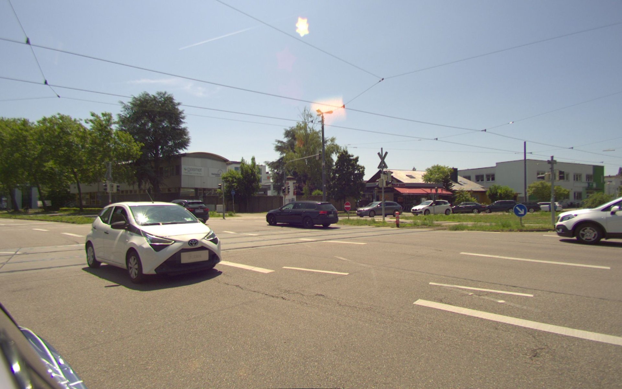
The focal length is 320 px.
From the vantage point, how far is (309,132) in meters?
41.7

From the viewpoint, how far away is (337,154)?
144 ft

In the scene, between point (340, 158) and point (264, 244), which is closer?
point (264, 244)

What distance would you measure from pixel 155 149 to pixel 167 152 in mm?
2162

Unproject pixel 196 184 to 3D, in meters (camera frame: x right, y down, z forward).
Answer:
(-17.99, -1.34, 53.16)

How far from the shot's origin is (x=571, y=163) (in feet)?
228

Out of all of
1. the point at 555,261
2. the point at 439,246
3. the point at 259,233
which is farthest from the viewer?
the point at 259,233

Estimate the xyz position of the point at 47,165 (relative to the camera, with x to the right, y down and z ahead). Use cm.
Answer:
(-4343, -456, 5429)

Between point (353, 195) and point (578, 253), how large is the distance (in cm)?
3330

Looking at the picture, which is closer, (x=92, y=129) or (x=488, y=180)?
(x=92, y=129)

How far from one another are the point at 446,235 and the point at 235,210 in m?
38.9

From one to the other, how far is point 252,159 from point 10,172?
3802 cm

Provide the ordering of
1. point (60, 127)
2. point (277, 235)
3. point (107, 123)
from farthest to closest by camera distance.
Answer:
point (60, 127) → point (107, 123) → point (277, 235)

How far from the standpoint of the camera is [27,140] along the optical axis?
167 feet

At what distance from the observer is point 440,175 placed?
2018 inches

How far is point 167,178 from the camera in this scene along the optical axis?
52.6 m

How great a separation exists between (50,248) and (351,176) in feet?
110

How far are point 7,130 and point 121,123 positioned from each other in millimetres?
19520

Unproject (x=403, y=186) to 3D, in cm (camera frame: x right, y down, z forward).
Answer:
(1443, -99, 4805)

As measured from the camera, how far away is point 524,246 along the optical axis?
9243 mm

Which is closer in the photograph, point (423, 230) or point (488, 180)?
point (423, 230)

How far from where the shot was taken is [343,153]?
42.2 meters

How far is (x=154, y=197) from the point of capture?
1971 inches
